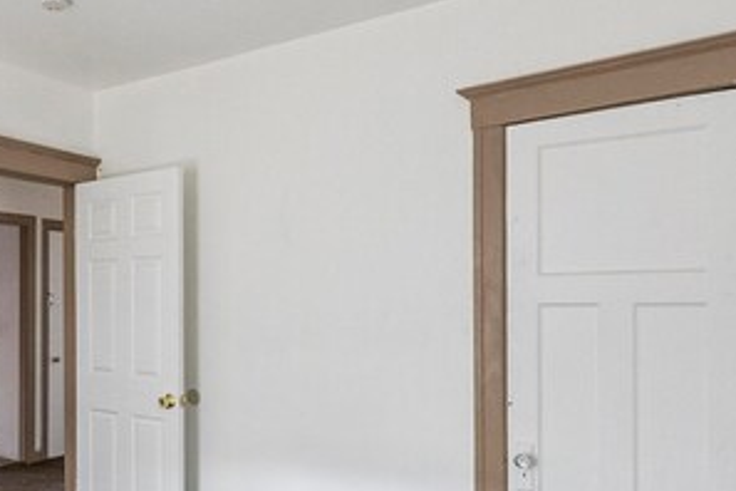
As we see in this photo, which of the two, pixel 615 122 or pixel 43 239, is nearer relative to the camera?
pixel 615 122

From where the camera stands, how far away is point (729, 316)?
7.77 feet

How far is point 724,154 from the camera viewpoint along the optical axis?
2.42 m

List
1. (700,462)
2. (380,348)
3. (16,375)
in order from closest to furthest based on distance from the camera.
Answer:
(700,462) < (380,348) < (16,375)

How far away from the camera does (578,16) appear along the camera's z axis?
265 centimetres

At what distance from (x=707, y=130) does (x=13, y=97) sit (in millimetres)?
2853

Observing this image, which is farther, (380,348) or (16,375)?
(16,375)

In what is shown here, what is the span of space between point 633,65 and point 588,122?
0.21 m

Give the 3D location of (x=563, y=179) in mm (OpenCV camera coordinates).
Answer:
(641, -214, 2601)

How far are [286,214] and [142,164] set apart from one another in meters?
0.94

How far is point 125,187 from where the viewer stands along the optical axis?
3282mm

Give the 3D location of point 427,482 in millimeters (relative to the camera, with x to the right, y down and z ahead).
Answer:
(212, 936, 2710)

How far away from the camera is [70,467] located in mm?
3424

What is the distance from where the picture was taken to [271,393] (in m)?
3.04

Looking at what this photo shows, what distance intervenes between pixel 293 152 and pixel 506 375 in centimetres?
131

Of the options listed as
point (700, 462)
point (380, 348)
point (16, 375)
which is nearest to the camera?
point (700, 462)

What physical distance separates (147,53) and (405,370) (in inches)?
73.4

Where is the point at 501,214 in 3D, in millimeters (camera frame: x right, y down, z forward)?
(452, -101, 2665)

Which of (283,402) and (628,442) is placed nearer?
(628,442)

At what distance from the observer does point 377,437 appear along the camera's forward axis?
111 inches

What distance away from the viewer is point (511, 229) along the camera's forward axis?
2.64 m

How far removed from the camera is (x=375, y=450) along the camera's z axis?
281 centimetres

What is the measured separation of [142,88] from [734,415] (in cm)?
289
